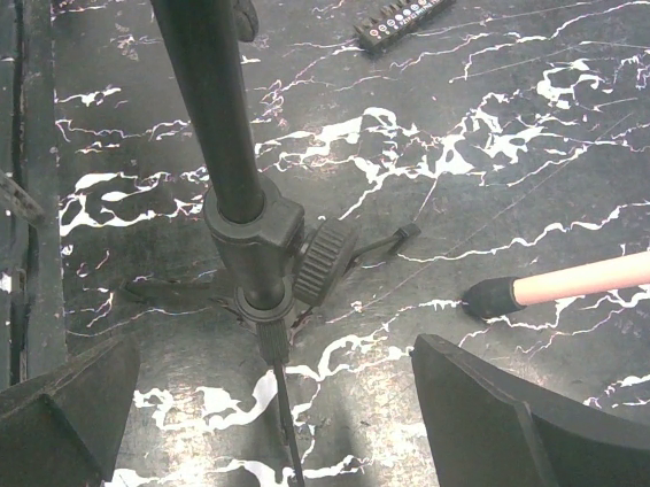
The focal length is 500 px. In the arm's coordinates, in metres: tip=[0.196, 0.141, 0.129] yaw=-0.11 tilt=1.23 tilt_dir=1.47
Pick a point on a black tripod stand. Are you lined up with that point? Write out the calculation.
Black tripod stand: at (271, 252)
Spot straight below the gripper: (283, 395)
Offset right in the image ~ 0.001 m
Offset up in the image ~ 0.013 m
Image right, in the arm's axes = (cos(yaw), sin(yaw)) = (cos(-0.11), sin(-0.11)) = (0.994, -0.110)
Image up, in the arm's axes = (-sin(yaw), cos(yaw)) = (0.110, 0.994)
Move = offset right * image right + offset up * image up = 0.001 * (0.994, -0.110) + 0.013 * (0.110, 0.994) = (0.002, 0.013) m
Goal = tip + move = (0.196, 0.141) + (0.002, 0.013) = (0.198, 0.154) m
Length of the move = sqrt(0.002**2 + 0.013**2) = 0.013 m
Lined up (within 0.02 m)? 0.013 < 0.02, so yes
